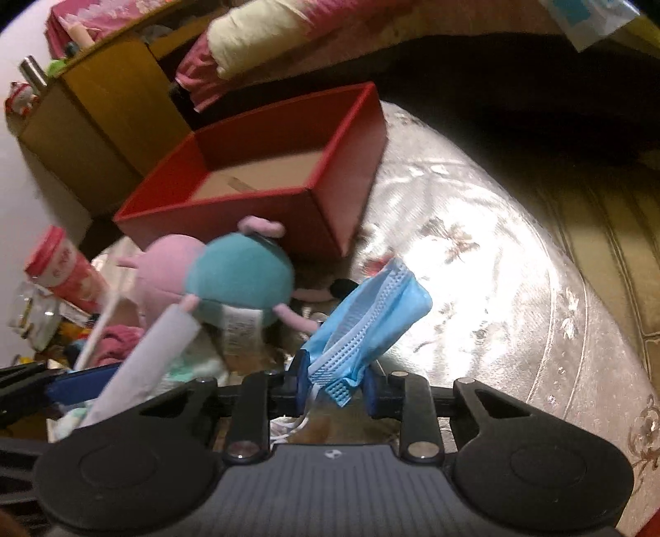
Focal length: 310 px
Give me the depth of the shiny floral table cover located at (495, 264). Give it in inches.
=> 8.0 inches
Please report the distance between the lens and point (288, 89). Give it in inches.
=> 17.6 inches
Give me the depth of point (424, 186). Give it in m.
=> 0.262 metres
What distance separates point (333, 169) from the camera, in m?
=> 0.201 metres
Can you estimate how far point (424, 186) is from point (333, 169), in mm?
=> 103 millimetres
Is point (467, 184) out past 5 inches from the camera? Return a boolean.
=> True
